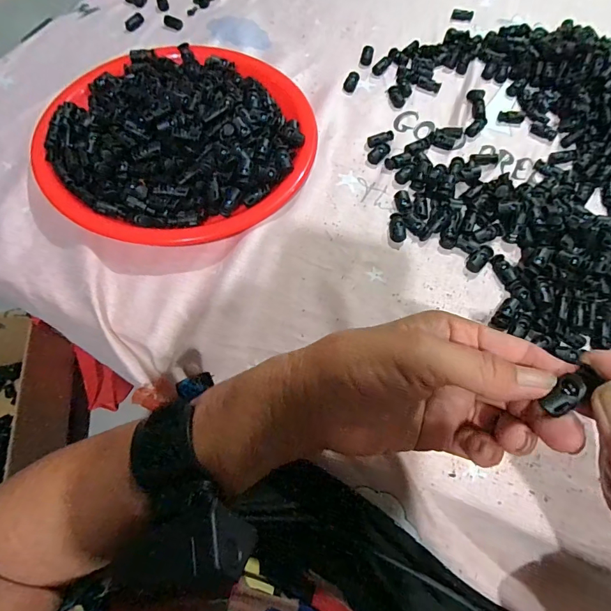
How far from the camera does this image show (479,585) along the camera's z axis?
0.897 ft

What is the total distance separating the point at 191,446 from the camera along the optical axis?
8.42 inches

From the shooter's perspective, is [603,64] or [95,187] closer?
[95,187]

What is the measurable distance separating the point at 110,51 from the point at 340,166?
12.26 inches

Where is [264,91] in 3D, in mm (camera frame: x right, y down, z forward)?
(-43, -223, 415)

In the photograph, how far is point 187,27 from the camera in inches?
19.15

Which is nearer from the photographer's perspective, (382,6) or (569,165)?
(569,165)

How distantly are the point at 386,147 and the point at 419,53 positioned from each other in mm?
163

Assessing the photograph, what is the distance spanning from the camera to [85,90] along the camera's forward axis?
0.391 metres

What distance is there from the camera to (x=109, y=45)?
46.5 centimetres

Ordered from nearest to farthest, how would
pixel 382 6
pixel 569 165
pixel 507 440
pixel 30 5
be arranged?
pixel 507 440, pixel 569 165, pixel 382 6, pixel 30 5

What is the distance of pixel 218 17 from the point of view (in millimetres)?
501

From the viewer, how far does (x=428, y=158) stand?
1.310ft

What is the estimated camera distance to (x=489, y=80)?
46.8 cm

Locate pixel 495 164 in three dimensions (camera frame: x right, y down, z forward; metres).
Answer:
(0.192, -0.143, 0.406)

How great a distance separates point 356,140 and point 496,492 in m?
0.338

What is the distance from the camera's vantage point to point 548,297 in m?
0.330

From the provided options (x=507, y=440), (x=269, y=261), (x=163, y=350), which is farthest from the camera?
(x=269, y=261)

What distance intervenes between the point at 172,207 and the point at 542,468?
349 millimetres

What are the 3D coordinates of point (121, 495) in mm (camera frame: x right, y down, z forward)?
(-99, 101, 219)

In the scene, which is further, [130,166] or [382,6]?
[382,6]

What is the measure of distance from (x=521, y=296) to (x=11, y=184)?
46.9 cm

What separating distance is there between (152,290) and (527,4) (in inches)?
24.35
